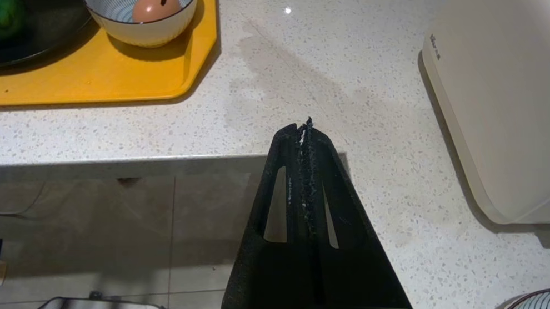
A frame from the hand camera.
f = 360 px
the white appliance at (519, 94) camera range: 27.8 centimeters
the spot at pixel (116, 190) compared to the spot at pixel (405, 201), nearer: the spot at pixel (405, 201)
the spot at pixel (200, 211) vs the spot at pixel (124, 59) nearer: the spot at pixel (124, 59)
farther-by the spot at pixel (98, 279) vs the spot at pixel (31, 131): 71.5 centimeters
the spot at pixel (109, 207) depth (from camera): 117.9 centimeters
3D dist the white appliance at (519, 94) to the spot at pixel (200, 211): 105.0 centimeters
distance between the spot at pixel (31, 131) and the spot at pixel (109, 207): 90.9 centimeters
